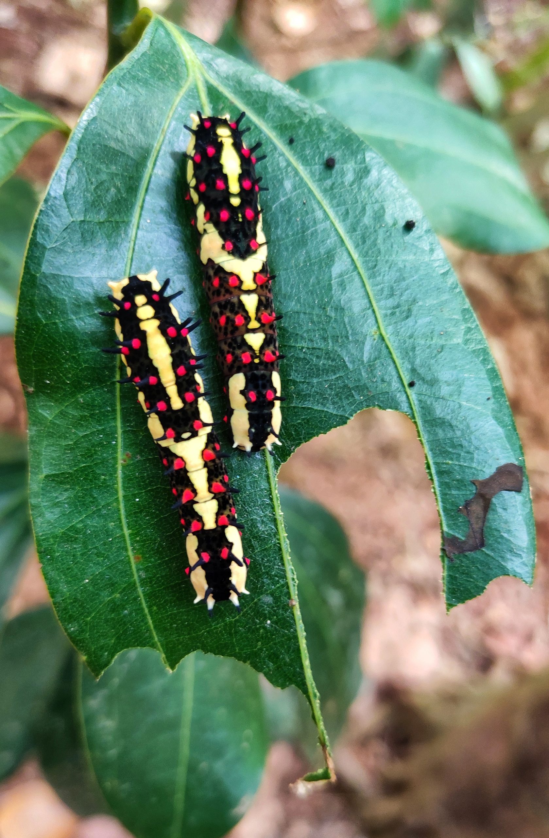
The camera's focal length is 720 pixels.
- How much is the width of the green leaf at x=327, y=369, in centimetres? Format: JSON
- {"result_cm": 5.1}
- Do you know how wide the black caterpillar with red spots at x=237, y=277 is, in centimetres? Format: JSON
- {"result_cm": 0.8}
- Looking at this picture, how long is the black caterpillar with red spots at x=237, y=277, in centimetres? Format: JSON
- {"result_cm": 3.8}
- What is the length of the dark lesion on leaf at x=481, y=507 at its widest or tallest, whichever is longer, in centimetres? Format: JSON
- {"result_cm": 1.3}
